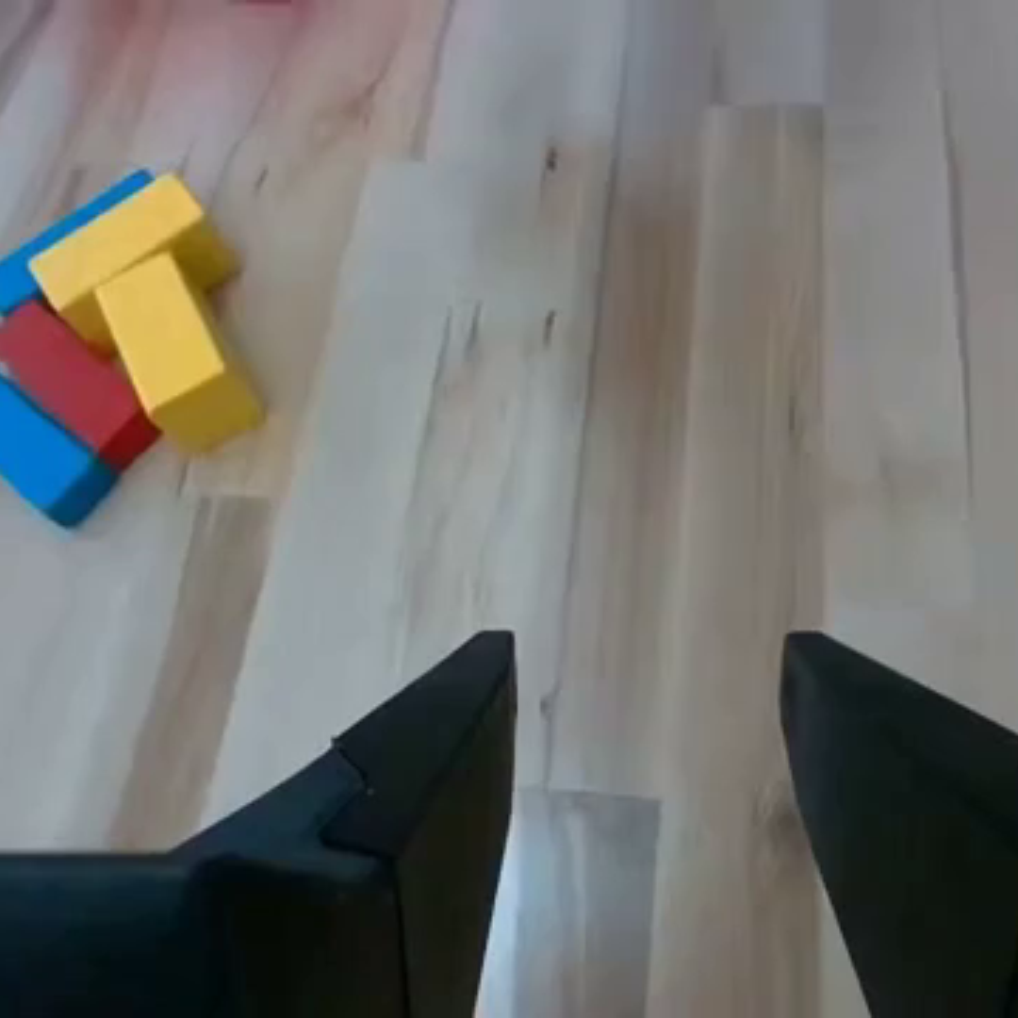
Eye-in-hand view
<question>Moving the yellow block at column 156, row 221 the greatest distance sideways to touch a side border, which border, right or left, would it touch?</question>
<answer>Right.</answer>
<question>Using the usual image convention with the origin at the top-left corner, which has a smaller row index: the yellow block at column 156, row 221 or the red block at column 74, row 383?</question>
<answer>The yellow block.</answer>
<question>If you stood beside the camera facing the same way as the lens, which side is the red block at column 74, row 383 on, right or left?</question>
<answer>Left.</answer>
